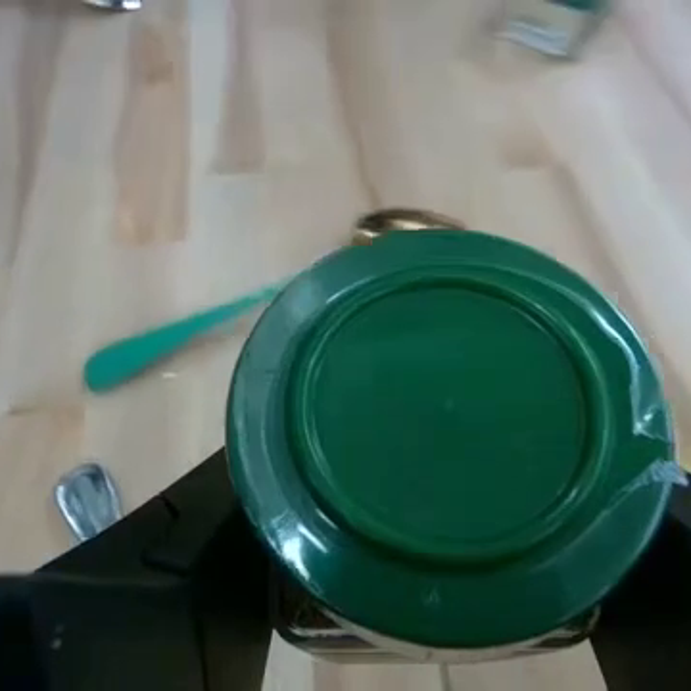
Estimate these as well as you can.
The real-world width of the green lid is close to 46 millimetres.
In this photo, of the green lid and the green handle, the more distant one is the green handle.
